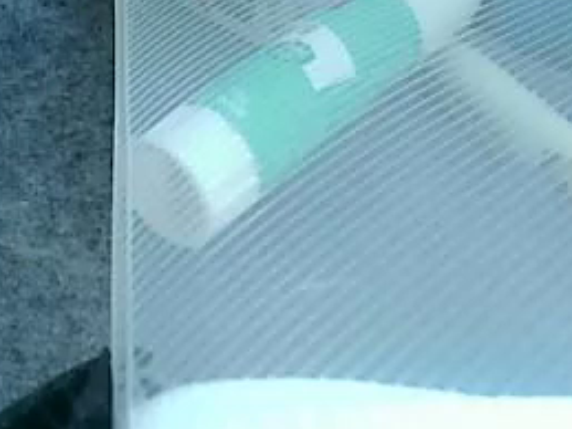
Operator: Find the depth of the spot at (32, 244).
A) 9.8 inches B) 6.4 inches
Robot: A)
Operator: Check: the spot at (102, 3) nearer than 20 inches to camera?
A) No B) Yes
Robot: B)
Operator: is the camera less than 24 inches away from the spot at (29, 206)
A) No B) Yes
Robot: B)
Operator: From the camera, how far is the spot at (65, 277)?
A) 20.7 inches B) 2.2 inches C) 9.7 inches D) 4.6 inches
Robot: C)
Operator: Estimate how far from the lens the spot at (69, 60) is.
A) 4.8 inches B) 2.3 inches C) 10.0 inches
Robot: C)
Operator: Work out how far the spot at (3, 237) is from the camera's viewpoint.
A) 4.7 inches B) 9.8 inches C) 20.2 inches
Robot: B)
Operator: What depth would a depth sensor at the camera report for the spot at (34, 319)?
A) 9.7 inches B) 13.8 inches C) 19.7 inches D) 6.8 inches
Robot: A)
